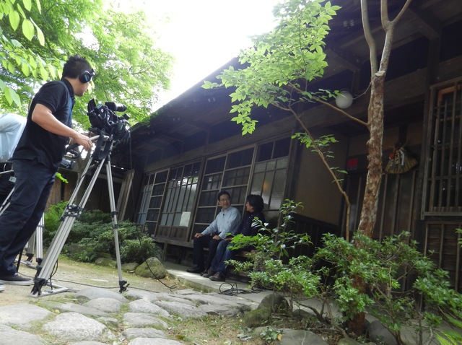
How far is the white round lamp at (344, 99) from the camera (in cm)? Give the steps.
Opposite edges: (343, 90), (343, 109)
True span ≈ 24.9 cm
Apparent span = 109 - 90 = 19 px
Focal length ≈ 340 px
Distance from the camera = focal length · true span / apparent span = 340 · 24.9 / 19 = 445.6 cm
